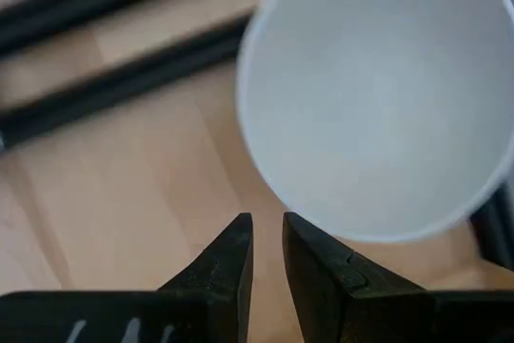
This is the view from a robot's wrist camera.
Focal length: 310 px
In the wrist view, how should the gripper be shifted to sit in line with the white bowl located at <385, 90>?
[1] left: 3.5 inches; down: 1.5 inches [2] left: 3.5 inches; up: 1.5 inches [3] right: 3.5 inches; up: 1.5 inches [4] right: 3.5 inches; down: 1.5 inches
3
So how far away from us is the white bowl located at <385, 90> in this picture?
[1] 15.2 inches [2] 28.5 inches [3] 4.4 inches [4] 8.2 inches
4
